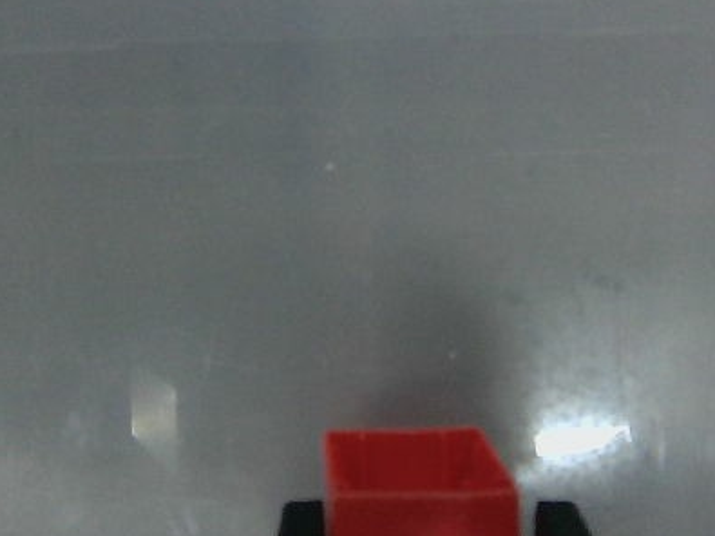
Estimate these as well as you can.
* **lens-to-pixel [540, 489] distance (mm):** 174
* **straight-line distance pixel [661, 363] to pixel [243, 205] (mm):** 91
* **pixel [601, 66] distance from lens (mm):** 161
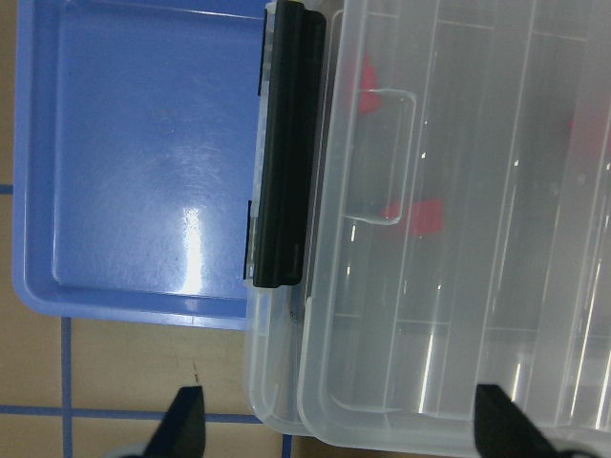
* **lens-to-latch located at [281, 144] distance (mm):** 275
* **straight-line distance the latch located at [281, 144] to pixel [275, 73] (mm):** 43
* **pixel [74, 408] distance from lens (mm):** 474
